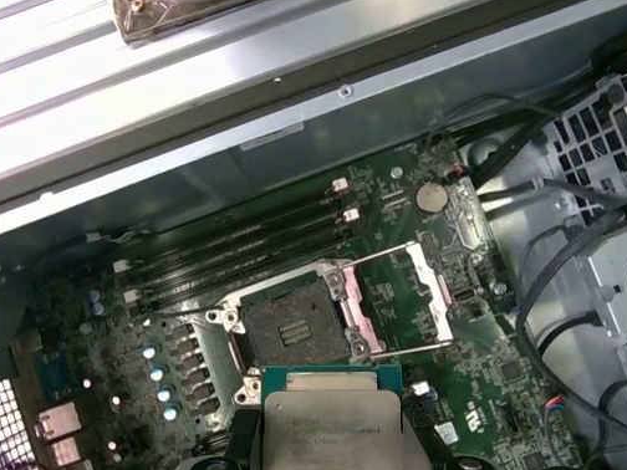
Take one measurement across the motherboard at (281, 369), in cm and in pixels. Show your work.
Actual size ≈ 30.4 cm
Opposite edges: (40, 443), (514, 299)
Apparent size = sqrt((514 - 40)^2 + (443 - 299)^2) = 495 px
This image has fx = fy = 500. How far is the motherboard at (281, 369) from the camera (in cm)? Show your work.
Depth = focal length * actual size / apparent size = 500 * 30.4 / 495 = 30.7 cm
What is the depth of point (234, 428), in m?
0.142
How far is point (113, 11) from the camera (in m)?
0.353
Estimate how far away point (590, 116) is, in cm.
28.3
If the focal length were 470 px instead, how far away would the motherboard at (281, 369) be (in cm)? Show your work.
Depth = focal length * actual size / apparent size = 470 * 30.4 / 495 = 28.9 cm
